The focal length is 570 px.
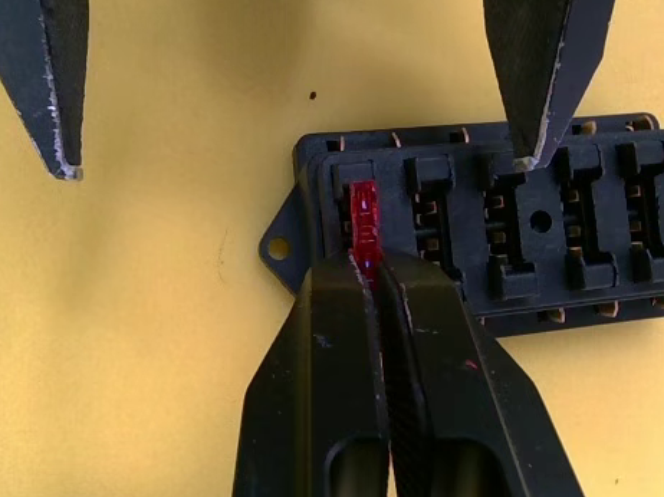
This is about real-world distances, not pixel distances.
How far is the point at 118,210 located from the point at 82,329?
2.7 centimetres

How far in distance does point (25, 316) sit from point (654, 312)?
0.142 meters

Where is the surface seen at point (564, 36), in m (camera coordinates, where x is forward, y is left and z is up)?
(0.083, -0.034, 0.031)

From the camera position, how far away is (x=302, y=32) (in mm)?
133

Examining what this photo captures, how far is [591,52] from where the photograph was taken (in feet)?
0.281

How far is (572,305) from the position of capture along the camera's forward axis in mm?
123

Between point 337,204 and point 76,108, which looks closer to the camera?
point 76,108

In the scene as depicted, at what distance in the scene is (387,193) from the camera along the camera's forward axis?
115 mm

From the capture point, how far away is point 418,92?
13.9 cm

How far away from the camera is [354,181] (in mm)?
111

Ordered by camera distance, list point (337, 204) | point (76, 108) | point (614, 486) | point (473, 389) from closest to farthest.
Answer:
point (473, 389)
point (76, 108)
point (337, 204)
point (614, 486)

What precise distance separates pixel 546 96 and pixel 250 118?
67mm

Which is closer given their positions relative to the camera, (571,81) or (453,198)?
(571,81)

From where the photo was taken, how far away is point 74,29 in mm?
84

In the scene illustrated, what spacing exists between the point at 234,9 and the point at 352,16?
2.8cm

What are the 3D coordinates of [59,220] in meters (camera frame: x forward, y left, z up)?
(0.120, 0.059, 0.006)

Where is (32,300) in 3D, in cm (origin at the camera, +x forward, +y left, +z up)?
(11.9, 6.3, -1.1)

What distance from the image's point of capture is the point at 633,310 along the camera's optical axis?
0.136 m

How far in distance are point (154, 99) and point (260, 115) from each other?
0.079ft

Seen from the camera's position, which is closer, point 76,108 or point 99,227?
point 76,108

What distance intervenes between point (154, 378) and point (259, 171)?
0.051 m

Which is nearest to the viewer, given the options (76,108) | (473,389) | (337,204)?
(473,389)

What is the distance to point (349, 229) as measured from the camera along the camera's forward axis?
0.113 meters
